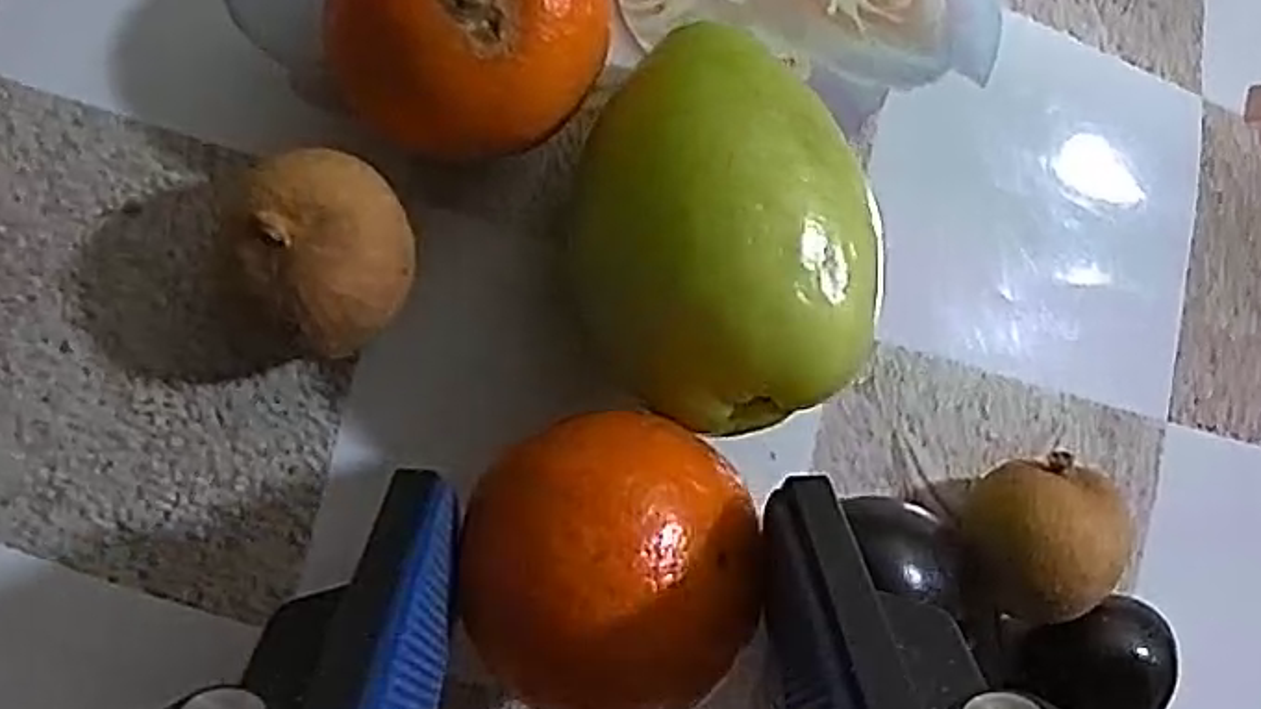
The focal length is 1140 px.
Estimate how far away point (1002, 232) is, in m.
0.179
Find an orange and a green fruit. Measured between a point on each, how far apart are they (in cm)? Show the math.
Orange: pixel (613, 541), depth ~ 11.3 cm
Green fruit: pixel (726, 248), depth ~ 13.0 cm
Difference in the image plane ~ 3.2 cm
Depth difference = 13.0 - 11.3 = 1.7 cm
Total distance = sqrt(difference in the image plane**2 + depth difference**2) = sqrt(3.2**2 + 1.7**2) = 3.6 cm
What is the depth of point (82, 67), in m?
0.150
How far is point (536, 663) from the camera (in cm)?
11.4
